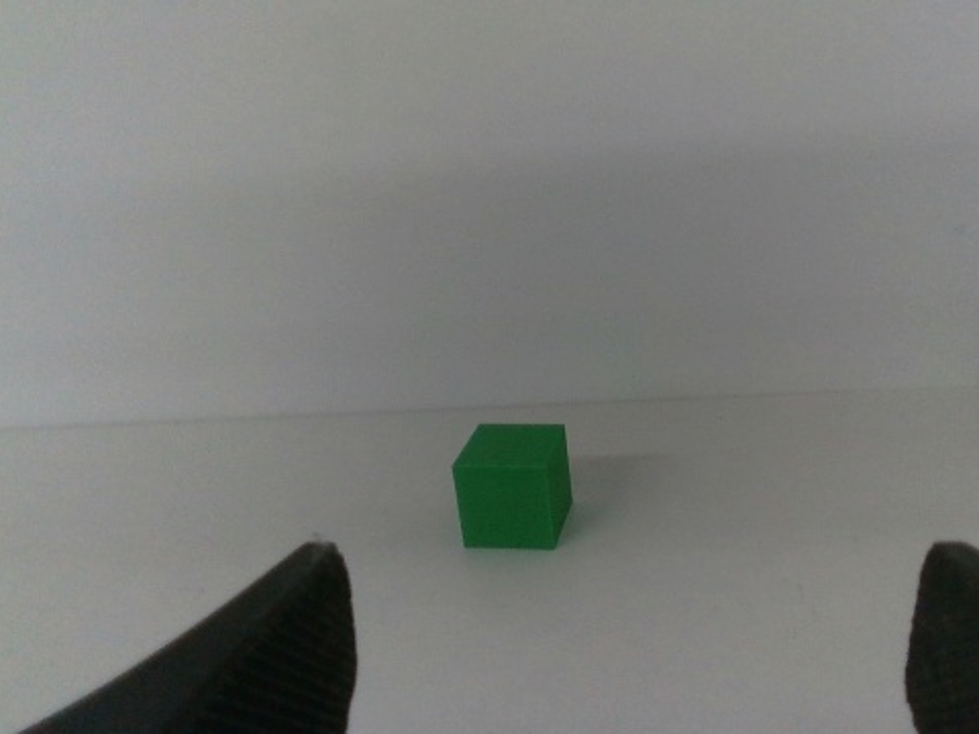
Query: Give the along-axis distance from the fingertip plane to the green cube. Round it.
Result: 0.33 m
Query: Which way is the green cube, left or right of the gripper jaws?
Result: left
